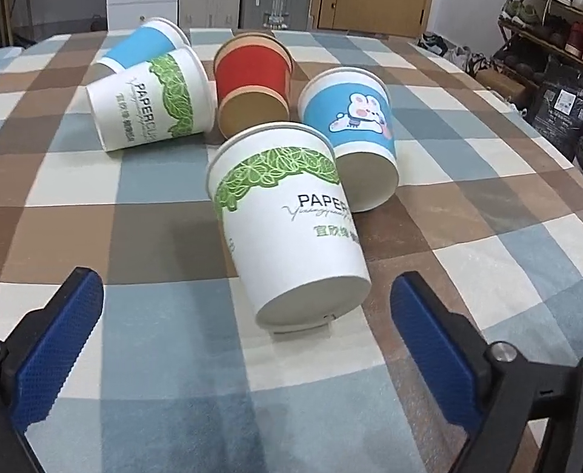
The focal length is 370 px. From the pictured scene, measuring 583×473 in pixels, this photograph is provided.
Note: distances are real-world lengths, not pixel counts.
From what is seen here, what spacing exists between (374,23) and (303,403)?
268.2 cm

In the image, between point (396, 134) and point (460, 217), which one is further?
point (396, 134)

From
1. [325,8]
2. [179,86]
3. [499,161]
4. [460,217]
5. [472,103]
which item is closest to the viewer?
[179,86]

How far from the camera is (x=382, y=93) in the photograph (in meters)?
0.25

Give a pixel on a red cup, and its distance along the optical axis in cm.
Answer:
[253, 84], 25.4 cm

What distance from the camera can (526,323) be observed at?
0.20 meters

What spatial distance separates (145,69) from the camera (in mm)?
230

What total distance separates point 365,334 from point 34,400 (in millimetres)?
153

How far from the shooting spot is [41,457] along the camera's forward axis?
0.11 metres

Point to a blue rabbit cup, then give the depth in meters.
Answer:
[356, 142], 0.211 meters

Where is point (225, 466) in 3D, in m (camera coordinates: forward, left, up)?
(0.130, 0.023, -0.095)

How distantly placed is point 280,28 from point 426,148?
160.6cm

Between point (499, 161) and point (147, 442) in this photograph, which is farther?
point (499, 161)

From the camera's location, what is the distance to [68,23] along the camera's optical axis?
157.8 cm

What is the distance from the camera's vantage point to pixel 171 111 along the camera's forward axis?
0.788 ft

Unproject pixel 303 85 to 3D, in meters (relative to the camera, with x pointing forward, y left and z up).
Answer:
(0.389, -0.015, 0.166)

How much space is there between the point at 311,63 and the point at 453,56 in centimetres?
199.0

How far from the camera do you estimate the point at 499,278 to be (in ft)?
0.73

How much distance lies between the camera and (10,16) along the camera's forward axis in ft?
4.49
